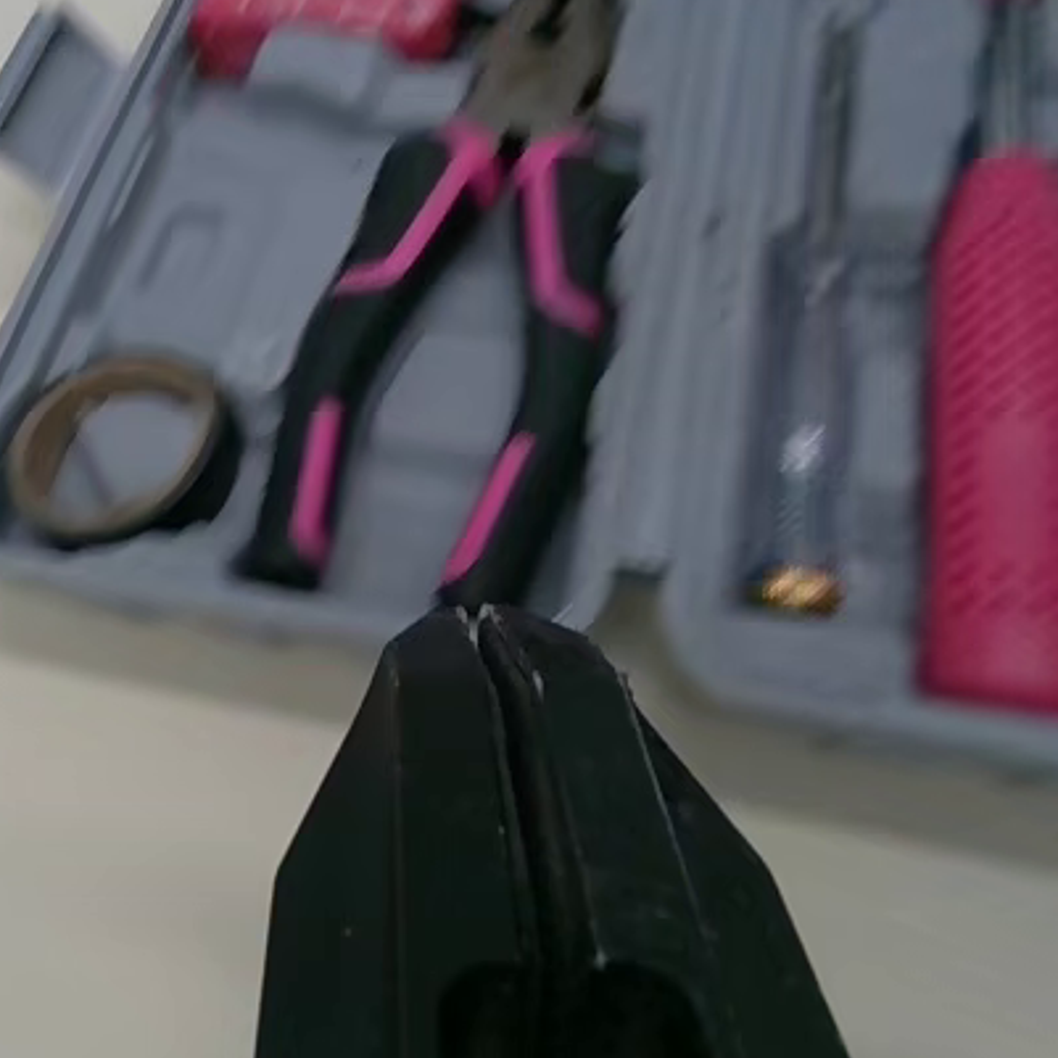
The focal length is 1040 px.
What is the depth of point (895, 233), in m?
0.179
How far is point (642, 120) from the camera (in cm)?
19.6
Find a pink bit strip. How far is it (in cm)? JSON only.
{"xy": [473, 167], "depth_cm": 19.5}
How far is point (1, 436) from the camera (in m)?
0.192
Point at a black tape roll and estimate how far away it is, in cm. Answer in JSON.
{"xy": [199, 486], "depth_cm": 18.0}
